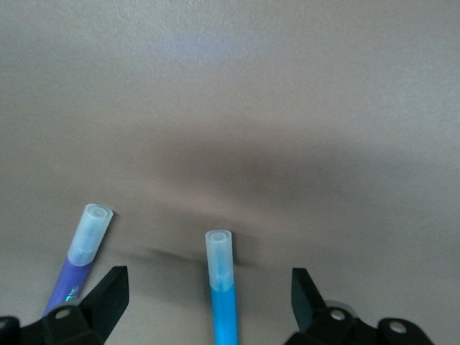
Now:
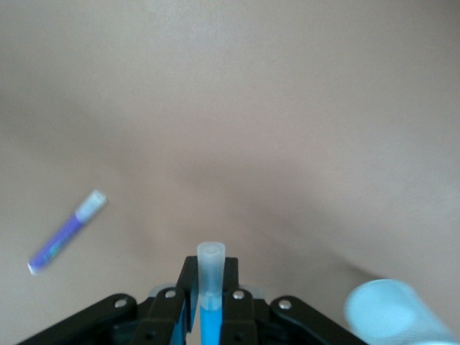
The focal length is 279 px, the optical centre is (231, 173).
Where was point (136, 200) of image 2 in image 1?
[168, 197]
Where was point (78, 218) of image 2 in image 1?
[73, 262]
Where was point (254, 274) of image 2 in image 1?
[417, 265]
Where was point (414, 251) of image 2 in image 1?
out of view
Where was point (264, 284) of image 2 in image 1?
[438, 277]
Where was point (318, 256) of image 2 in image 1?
out of view
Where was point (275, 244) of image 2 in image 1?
[449, 199]
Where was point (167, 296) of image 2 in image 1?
on the gripper
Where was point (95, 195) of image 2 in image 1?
[91, 214]
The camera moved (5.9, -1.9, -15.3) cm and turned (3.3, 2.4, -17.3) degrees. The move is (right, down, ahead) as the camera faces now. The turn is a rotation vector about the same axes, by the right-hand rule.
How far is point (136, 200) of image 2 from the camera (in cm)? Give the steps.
Same point in image 1: (168, 197)
Lens distortion: small
Without the rotation = (168, 197) rotated by (-3.3, -2.4, 17.3) degrees = (149, 191)
Parallax in x = 149 - 136 = 13 px
Pixels from centre = 149 - 231 = -82 px
Depth = (focal length * move right - pixels from centre * move ahead) / parallax = (279 * 5.9 - (-82) * (-15.3)) / 13 = (1646.1 - 1254.6) / 13 = 391.5 / 13 = 30.1 cm
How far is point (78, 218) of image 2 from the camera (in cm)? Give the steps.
Same point in image 1: (73, 262)
Lens distortion: small
Without the rotation = (73, 262) rotated by (-3.3, -2.4, 17.3) degrees = (32, 227)
Parallax in x = 32 - 78 = -46 px
Pixels from centre = 32 - 231 = -199 px
Depth = (focal length * move right - pixels from centre * move ahead) / parallax = (279 * 5.9 - (-199) * (-15.3)) / (-46) = (1646.1 - 3044.7) / (-46) = -1398.6 / (-46) = 30.4 cm
